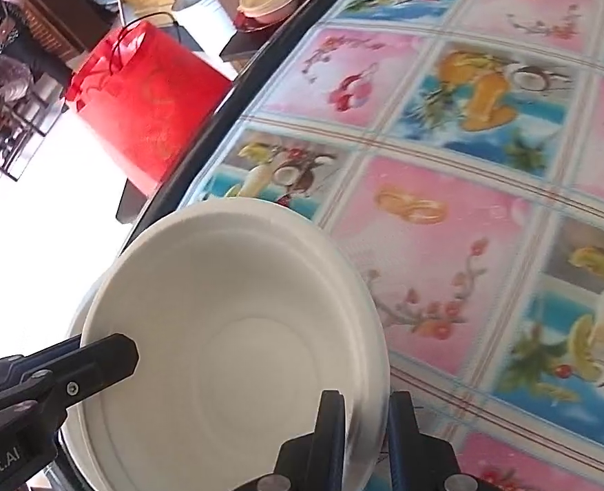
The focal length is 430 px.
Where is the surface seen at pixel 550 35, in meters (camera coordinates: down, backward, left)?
(-0.200, -0.304, -0.215)

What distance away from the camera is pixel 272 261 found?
0.154 metres

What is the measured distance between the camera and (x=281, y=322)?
0.544 feet

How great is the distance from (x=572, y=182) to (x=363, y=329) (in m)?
0.214

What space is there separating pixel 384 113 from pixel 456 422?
24.1 cm

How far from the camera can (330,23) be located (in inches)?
16.77

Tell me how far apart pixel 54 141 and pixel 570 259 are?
2.959 m

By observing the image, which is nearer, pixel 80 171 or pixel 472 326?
pixel 472 326

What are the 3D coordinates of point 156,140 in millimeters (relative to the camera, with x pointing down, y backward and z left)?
(-177, -663, 243)

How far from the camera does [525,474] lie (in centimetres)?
18.2

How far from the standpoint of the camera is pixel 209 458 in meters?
0.160

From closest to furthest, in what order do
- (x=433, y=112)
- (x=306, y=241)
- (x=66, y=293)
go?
(x=306, y=241), (x=433, y=112), (x=66, y=293)

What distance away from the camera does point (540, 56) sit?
0.975 ft

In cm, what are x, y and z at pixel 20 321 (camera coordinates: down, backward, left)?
(32.3, -175.8, 142.3)

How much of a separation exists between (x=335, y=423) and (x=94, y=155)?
2.285 m

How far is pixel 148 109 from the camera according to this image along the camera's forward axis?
62.2 centimetres

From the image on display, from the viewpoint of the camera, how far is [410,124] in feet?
1.037

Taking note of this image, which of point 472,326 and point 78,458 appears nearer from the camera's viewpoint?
point 78,458

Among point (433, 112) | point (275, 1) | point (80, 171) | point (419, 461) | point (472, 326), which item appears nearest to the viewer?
point (419, 461)

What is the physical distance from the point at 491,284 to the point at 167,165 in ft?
1.979

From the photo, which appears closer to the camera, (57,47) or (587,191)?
(587,191)

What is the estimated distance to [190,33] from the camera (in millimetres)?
1813

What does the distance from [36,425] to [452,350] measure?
0.702 ft
